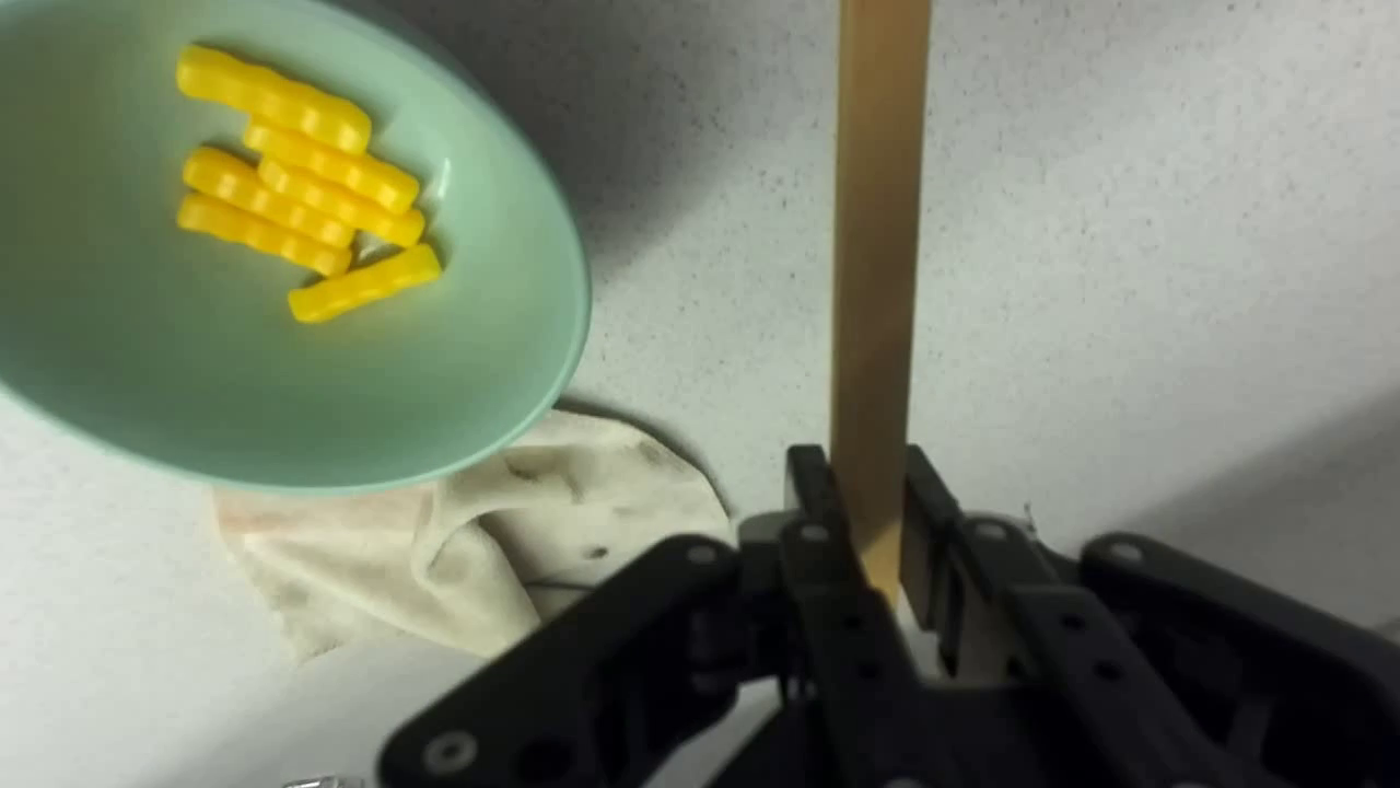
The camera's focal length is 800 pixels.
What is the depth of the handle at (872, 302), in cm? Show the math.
Physical span ≈ 1.5 cm
Edge pixels: (831, 302), (915, 304)
Span in pixels = √((915 − 831)² + (304 − 302)²) = 84 px
Depth = focal length × physical span ÷ span in pixels = 800 × 1.5 ÷ 84 = 14.3 cm
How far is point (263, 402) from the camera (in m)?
0.286
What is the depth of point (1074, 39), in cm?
30.5
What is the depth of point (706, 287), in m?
0.354
